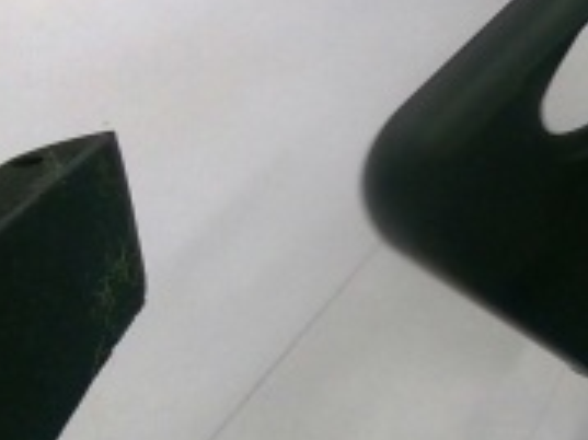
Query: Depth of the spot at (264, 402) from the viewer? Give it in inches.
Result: 10.1 in.
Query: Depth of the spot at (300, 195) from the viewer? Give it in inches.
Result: 12.7 in.
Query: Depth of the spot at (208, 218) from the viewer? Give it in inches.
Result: 12.3 in.
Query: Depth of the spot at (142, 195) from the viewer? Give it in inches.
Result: 12.6 in.
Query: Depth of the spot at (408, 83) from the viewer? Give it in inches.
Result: 14.8 in.
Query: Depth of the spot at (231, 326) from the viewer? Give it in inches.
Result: 10.9 in.
